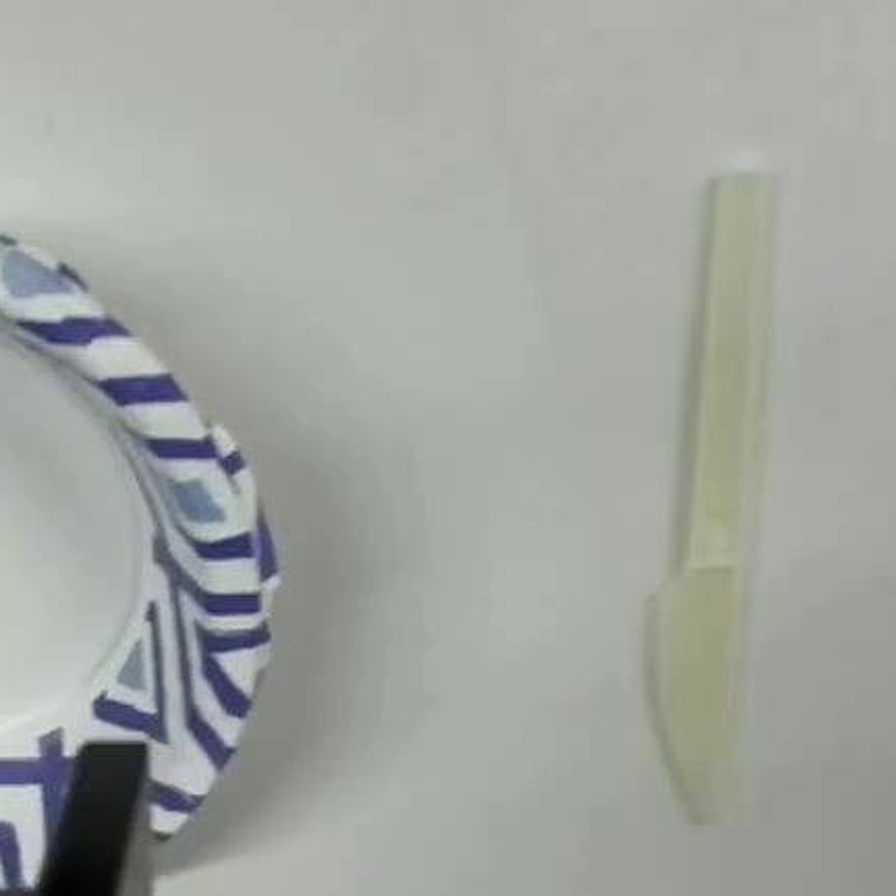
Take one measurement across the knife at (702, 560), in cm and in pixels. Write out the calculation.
Actual span ≈ 14.4 cm
Edges: (685, 811), (731, 171)
Span in the image = sqrt((731 - 685)^2 + (811 - 171)^2) = 642 px
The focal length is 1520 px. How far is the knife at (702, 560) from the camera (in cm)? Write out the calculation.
Distance from the camera = focal length * actual span / span in the image = 1520 * 14.4 / 642 = 34.1 cm
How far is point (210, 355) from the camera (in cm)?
30.7
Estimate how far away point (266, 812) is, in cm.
35.7
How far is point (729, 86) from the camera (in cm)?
28.4
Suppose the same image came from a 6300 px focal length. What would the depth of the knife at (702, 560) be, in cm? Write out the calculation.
Distance from the camera = focal length * actual span / span in the image = 6300 * 14.4 / 642 = 141.3 cm
